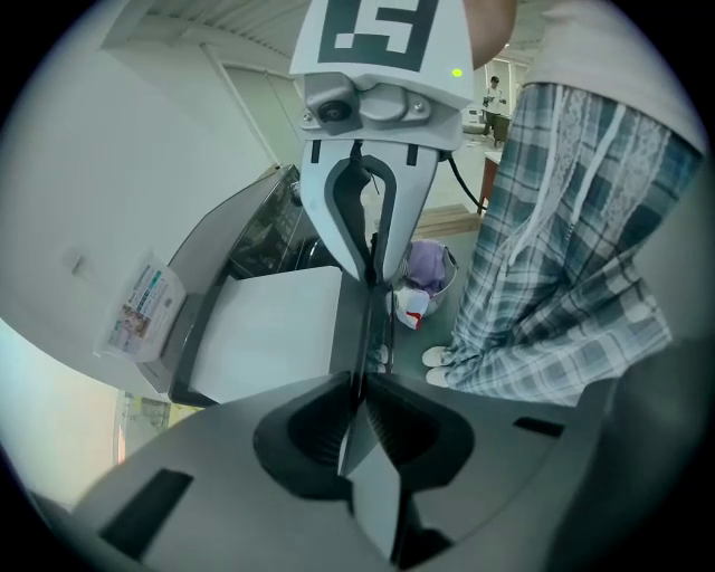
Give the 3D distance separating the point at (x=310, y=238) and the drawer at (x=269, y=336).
Around 32.5cm, point to point.
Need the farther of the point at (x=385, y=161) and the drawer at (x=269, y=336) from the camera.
Farther: the drawer at (x=269, y=336)
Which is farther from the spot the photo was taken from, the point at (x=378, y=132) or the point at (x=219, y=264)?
The point at (x=219, y=264) is farther.
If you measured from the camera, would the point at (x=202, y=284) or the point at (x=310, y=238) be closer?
The point at (x=202, y=284) is closer.
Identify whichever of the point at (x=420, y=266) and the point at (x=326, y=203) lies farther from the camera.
Probably the point at (x=420, y=266).
